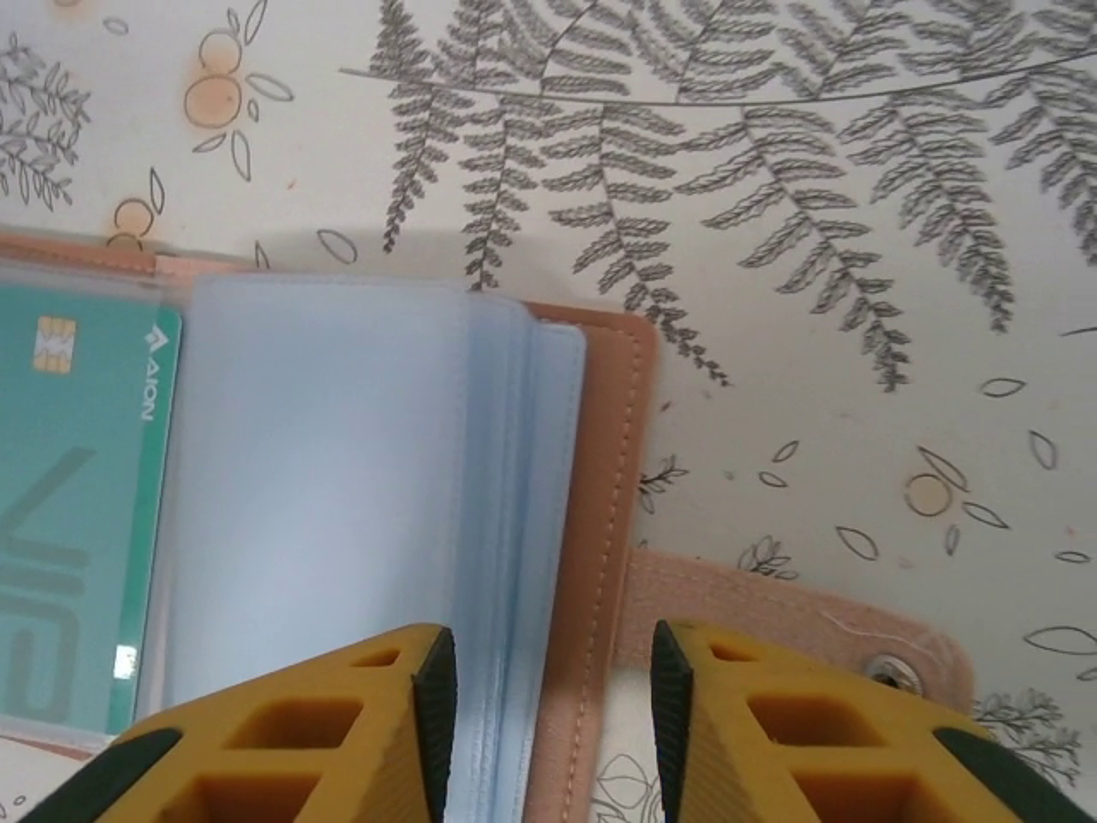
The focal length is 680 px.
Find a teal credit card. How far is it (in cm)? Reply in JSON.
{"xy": [89, 360], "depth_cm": 13.4}
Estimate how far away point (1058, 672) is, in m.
0.11
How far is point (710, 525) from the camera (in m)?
0.12
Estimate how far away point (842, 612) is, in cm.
11.7
